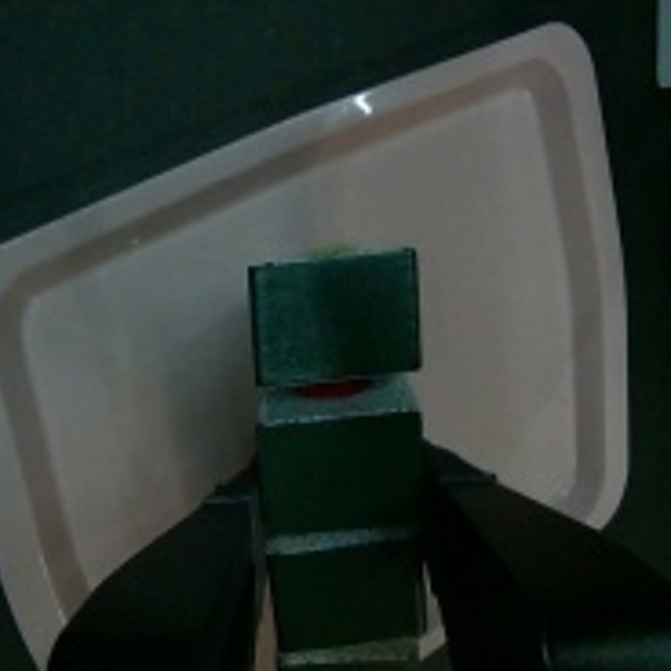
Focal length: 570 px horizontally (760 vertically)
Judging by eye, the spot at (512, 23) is 199 mm from the camera.
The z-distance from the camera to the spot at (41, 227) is 151 mm.
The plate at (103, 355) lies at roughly 163 mm from the camera.
